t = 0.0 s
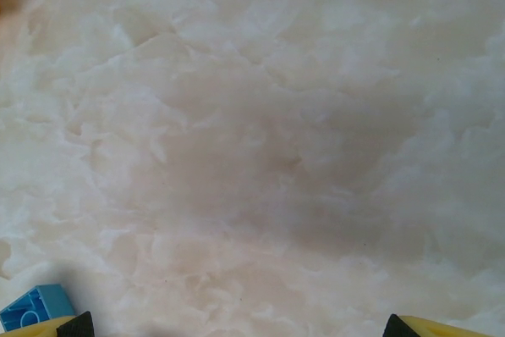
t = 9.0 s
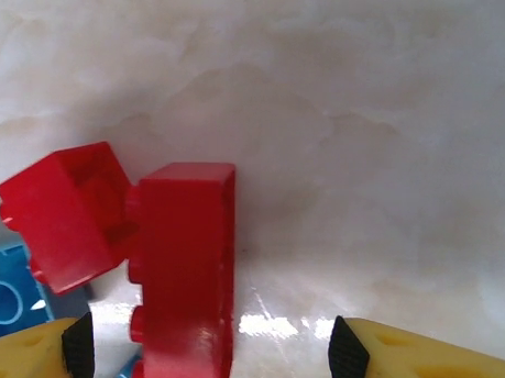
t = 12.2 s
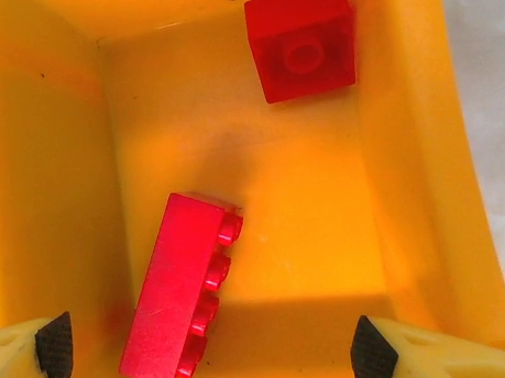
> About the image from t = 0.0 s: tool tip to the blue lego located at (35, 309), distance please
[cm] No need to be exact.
16 cm
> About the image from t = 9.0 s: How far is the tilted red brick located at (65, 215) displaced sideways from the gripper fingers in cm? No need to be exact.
3 cm to the left
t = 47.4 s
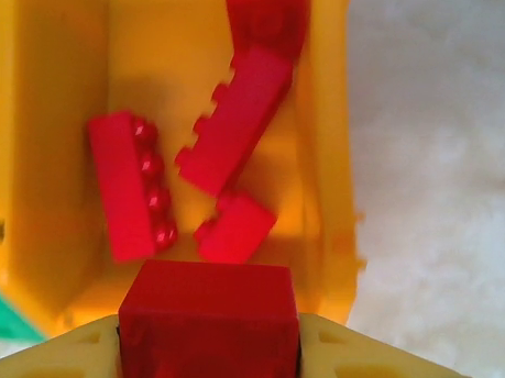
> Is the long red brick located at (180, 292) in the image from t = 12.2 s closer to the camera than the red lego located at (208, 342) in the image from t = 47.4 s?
no
